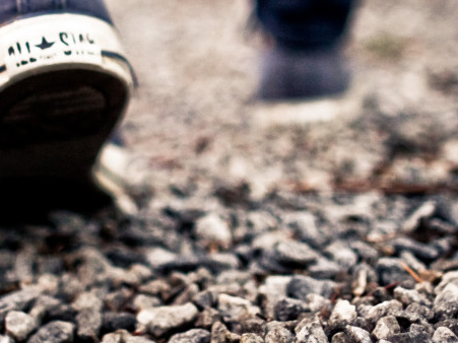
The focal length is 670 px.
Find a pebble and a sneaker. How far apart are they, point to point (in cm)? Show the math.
Pebble: pixel (167, 319), depth ≈ 32.4 cm
Sneaker: pixel (36, 84), depth ≈ 31.0 cm
Difference across the image ≈ 12.7 cm
Depth difference = 32.4 - 31.0 = 1.4 cm
Distance = √(difference across the image² + depth difference²) = √(12.7² + 1.4²) = 12.8 cm
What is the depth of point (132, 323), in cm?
32.7
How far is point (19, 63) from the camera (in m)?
0.305
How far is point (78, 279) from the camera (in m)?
0.360
